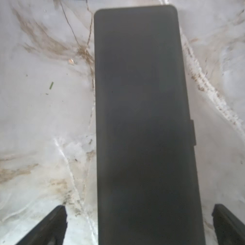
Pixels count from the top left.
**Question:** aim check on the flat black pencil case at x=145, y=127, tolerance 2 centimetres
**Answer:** No

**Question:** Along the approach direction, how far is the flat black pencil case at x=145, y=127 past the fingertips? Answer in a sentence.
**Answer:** The fingertips would draw level with the flat black pencil case at x=145, y=127 after a forward move of 1.5 inches.

